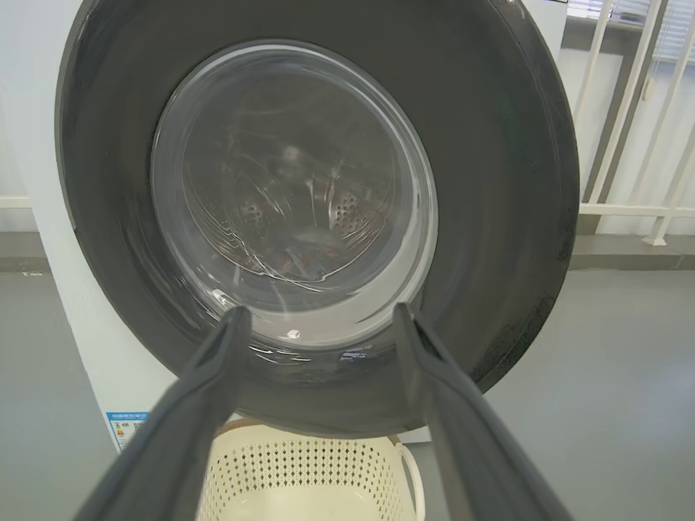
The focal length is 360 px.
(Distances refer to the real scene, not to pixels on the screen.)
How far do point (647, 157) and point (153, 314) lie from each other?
5.144ft

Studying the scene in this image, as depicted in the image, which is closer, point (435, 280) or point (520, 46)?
point (520, 46)

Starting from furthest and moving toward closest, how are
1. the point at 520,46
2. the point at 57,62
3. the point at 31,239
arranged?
the point at 31,239 → the point at 57,62 → the point at 520,46

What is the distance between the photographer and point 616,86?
47.07 inches

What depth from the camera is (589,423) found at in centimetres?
68.4

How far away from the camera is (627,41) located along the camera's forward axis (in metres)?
1.12

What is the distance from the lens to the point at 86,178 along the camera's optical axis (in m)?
0.30

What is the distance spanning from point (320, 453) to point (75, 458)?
415 millimetres

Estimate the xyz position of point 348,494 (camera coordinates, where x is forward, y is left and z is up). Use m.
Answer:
(0.545, -0.001, -0.356)

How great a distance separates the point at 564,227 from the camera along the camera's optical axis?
236 millimetres

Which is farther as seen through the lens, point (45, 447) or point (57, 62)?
point (45, 447)

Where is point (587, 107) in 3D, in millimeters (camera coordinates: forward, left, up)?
(1233, -829, 528)

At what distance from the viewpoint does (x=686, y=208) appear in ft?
4.33

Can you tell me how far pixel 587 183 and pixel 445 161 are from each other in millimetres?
1391

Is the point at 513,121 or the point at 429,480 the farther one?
the point at 429,480

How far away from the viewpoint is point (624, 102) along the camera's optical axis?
1167mm

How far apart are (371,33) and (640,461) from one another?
2.594 ft

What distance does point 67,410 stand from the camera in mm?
640

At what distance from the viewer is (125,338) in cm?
44.0

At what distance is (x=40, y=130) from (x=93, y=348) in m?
0.27

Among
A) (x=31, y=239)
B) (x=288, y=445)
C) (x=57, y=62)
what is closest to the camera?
(x=57, y=62)

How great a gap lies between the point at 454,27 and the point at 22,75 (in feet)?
1.18

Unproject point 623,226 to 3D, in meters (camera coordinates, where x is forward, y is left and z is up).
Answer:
(1.435, -1.092, 0.136)
